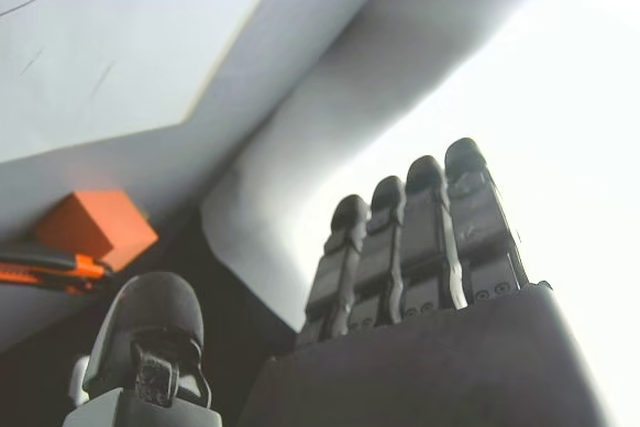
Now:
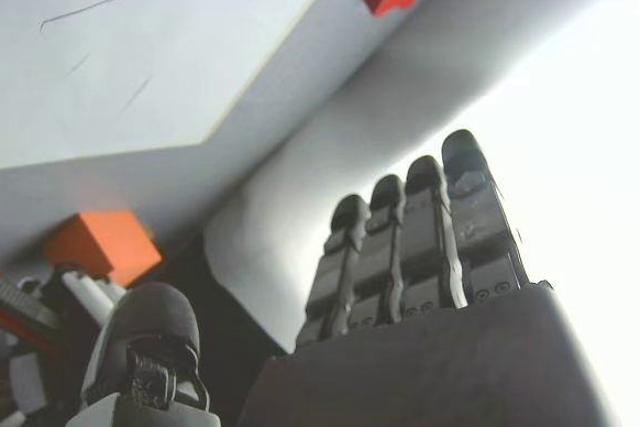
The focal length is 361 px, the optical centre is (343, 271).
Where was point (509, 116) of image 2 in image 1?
[504, 76]
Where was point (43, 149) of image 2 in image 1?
[16, 144]
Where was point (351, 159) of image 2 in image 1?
[341, 128]
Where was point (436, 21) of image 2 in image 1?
out of view
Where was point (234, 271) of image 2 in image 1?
[233, 247]
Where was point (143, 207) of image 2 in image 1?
[134, 187]
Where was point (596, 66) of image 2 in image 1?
[596, 18]
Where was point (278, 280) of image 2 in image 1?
[276, 255]
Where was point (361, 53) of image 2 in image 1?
[344, 14]
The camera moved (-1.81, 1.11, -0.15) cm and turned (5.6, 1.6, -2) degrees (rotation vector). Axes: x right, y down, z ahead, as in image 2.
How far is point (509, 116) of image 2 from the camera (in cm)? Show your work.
Match in image 1: (504, 76)
Lens distortion: small
Without the rotation = (504, 76) rotated by (-5.6, -1.6, 2) degrees = (491, 127)
Parallax in x = 491 - 509 = -18 px
Pixels from centre = 491 - 343 = 148 px
Depth = (focal length × move right - pixels from centre × move ahead) / parallax = (361 × (-1.81) - 148 × (-0.15)) / (-18) = (-653.41 - (-22.2)) / (-18) = -631.21 / (-18) = 35.1 cm
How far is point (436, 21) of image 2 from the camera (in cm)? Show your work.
Match in image 1: out of view, so can't triangulate
Depth ≈ 33.8 cm
